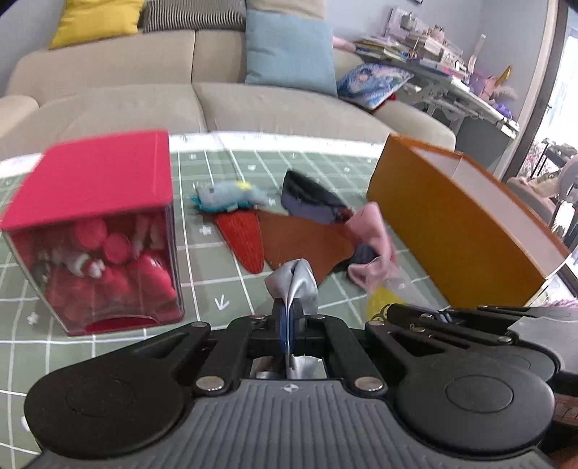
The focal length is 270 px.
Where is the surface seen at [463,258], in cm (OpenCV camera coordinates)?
(19.5, 2.1, 25.6)

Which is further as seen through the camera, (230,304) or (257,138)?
(257,138)

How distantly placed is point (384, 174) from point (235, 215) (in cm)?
22.6

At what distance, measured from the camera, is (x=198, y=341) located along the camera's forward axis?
0.079 m

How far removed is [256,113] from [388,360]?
2.372ft

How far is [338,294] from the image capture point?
26.4 centimetres

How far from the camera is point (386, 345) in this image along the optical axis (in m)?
0.074

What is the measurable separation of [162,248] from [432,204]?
0.967 ft

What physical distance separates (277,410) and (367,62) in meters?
1.732

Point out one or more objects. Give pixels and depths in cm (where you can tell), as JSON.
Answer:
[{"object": "red-lidded clear box", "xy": [98, 231]}, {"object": "silver-grey cloth", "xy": [294, 285]}, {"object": "small blue-grey plush", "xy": [228, 195], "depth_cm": 30.0}, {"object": "cluttered desk", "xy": [452, 79], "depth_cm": 89.8}, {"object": "beige sofa", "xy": [217, 105], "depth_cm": 68.4}]

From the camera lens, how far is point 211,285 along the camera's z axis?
244 mm

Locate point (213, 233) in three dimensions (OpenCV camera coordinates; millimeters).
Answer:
(-86, -8, 297)

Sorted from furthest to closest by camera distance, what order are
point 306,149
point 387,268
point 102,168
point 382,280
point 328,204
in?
1. point 306,149
2. point 328,204
3. point 382,280
4. point 387,268
5. point 102,168

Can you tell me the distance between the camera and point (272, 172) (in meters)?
0.430

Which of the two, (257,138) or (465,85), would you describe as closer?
(257,138)

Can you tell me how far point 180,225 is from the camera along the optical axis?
295 millimetres

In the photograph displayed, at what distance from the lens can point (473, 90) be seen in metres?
1.479

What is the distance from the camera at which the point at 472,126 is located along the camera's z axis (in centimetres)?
172.8
